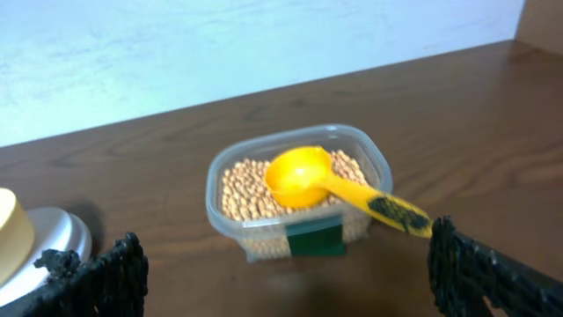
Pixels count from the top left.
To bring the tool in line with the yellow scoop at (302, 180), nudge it right.
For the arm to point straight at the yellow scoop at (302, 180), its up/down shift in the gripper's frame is 2.2 in down.
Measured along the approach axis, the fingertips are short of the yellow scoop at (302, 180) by 6.2 in.
